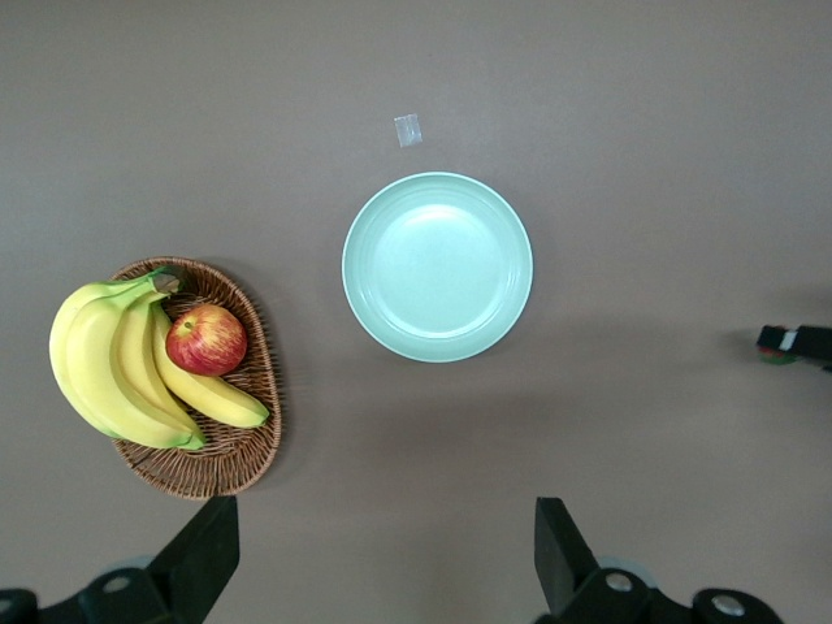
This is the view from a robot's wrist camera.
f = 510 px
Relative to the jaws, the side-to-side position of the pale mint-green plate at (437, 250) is 2.8 centimetres to the right.
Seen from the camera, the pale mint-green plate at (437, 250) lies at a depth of 53.9 centimetres.
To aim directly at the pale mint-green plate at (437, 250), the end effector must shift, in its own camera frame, up.
